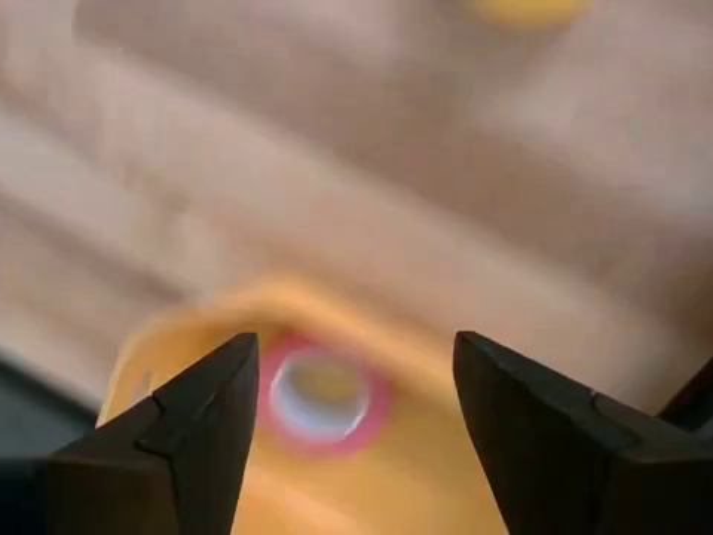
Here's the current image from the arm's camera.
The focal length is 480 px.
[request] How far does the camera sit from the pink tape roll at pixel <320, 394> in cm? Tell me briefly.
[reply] The camera is 23.5 cm from the pink tape roll at pixel <320, 394>.
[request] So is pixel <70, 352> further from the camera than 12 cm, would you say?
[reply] Yes.
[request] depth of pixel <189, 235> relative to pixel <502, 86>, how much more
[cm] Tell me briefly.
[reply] My estimate is 3.6 cm.
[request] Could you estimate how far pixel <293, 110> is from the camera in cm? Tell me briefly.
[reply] Looks like 20.5 cm.
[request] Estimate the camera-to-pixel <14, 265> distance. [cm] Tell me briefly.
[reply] It's 24.8 cm away.
